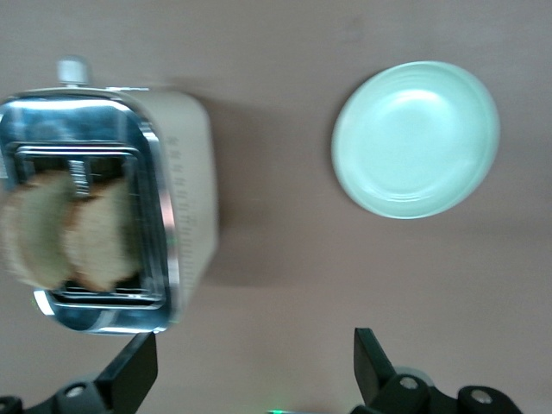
Carrying the mint-green plate at pixel x=415, y=144 to the bread slice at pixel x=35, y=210 means a horizontal move to the left in the frame.
The answer for where the bread slice is vertically in the image relative to the mint-green plate at pixel x=415, y=144 is down.
Pushing the mint-green plate at pixel x=415, y=144 to the bread slice moves it, in depth from the camera, closer
